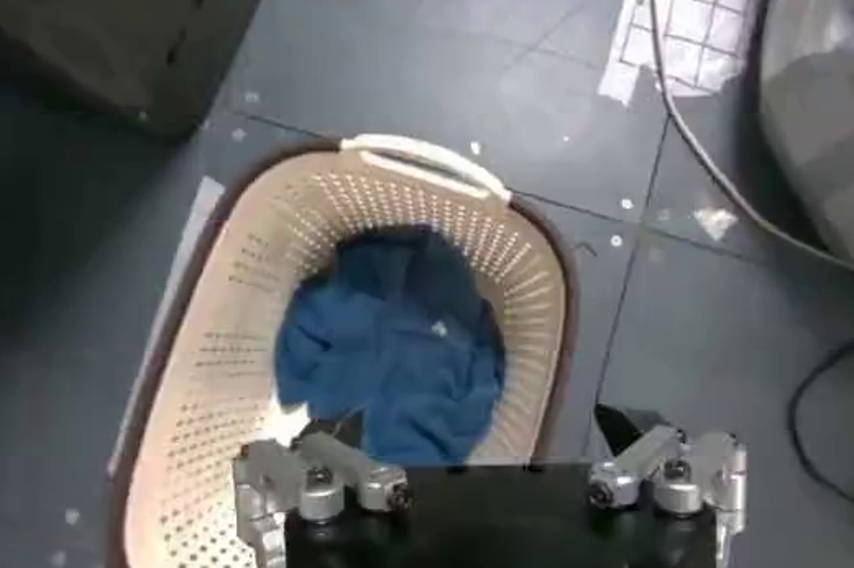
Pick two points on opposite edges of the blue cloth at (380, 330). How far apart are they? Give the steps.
Physical size: about 19.3 cm
Edge pixels: (302, 283), (494, 399)
Apparent size = sqrt((494 - 302)^2 + (399 - 283)^2) = 224 px
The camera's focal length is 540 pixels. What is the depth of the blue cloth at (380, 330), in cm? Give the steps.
Distance from the camera = focal length * physical size / apparent size = 540 * 19.3 / 224 = 46.5 cm
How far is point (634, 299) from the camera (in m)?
0.471
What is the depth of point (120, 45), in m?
0.371
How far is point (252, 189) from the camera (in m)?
0.346
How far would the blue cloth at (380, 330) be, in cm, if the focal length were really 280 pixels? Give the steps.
Distance from the camera = focal length * physical size / apparent size = 280 * 19.3 / 224 = 24.1 cm
